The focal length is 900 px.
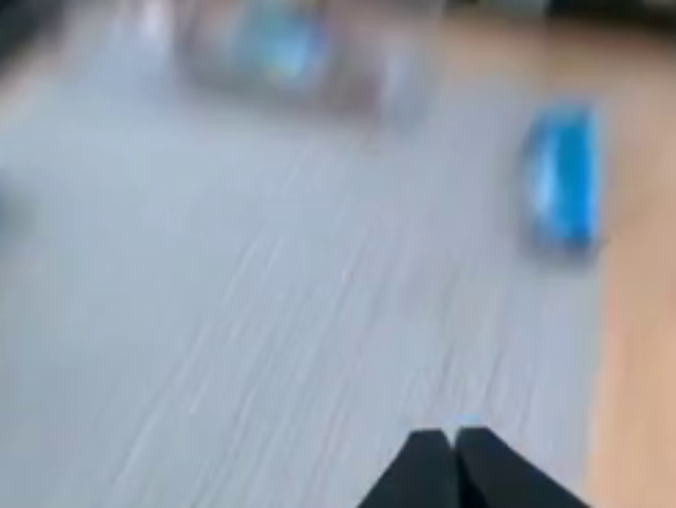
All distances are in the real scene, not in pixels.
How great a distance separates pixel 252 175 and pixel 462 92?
0.550ft

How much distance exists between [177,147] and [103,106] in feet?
0.214

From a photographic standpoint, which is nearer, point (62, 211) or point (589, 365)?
point (589, 365)

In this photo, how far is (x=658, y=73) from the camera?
0.627m

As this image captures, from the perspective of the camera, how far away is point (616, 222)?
1.593ft

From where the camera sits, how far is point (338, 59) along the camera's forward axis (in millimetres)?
561

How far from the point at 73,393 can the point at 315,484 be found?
11.0 cm

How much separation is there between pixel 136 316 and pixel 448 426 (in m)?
0.150

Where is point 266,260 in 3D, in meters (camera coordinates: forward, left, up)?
(0.444, 0.035, -0.004)

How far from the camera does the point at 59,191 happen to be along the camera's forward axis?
1.576 feet

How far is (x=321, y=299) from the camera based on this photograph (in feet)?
1.389

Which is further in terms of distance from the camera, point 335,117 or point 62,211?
point 335,117

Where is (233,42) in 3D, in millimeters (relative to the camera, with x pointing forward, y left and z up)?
(564, 65, 130)

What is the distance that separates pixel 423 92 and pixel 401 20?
0.290 feet

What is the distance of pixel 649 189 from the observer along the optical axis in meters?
0.514

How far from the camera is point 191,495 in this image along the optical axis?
0.332 m

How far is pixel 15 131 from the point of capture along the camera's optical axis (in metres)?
0.525

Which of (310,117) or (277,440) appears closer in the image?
(277,440)

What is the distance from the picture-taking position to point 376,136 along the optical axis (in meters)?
0.541

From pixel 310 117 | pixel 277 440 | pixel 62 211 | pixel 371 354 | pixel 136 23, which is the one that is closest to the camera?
pixel 277 440

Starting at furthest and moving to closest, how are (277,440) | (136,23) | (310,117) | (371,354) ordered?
(136,23)
(310,117)
(371,354)
(277,440)

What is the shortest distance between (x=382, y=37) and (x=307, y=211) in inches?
6.61

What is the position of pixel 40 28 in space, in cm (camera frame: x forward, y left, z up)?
(61.2, 20.0, 15.0)
